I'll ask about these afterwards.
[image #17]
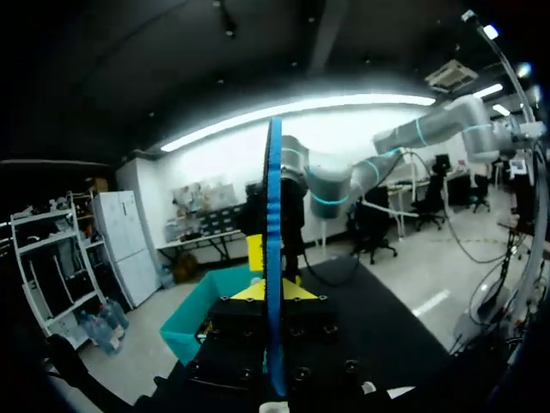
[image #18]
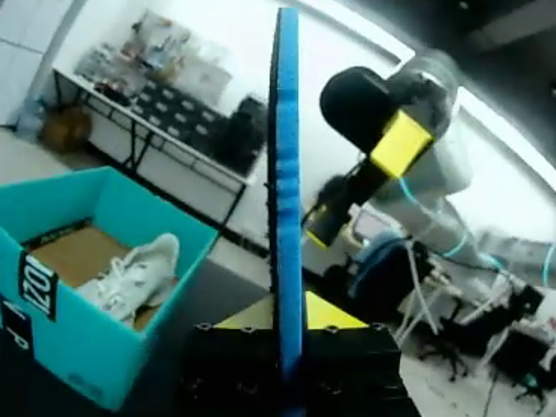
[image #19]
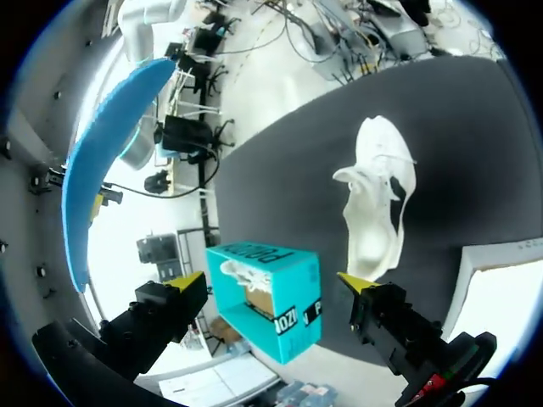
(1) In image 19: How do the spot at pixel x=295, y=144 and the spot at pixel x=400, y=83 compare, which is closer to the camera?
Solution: The spot at pixel x=400, y=83.
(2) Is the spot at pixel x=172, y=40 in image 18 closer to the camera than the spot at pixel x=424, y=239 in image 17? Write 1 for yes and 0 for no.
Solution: 0
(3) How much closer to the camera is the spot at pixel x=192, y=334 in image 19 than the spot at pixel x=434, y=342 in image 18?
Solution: 0.81 meters.
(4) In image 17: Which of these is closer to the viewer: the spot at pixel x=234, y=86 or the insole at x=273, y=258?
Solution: The insole at x=273, y=258.
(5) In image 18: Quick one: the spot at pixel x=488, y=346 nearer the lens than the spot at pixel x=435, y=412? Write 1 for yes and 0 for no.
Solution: 0
